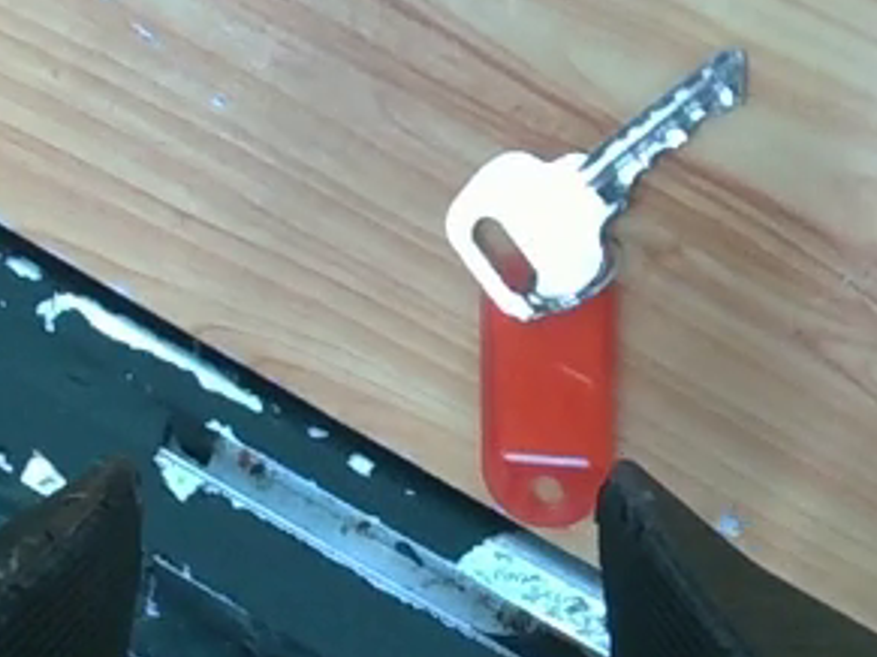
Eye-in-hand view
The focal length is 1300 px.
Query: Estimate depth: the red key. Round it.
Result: 21cm
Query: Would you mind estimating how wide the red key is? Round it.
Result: 2cm
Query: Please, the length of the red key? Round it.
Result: 4cm
